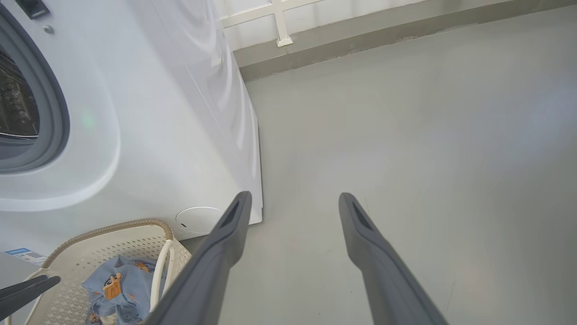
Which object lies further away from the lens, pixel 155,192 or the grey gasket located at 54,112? pixel 155,192
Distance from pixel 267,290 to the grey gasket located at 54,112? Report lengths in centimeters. about 40.9 cm
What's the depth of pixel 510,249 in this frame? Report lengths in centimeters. about 34.8 cm
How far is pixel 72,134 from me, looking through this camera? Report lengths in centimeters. about 28.8 cm
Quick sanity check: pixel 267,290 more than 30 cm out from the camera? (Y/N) Y
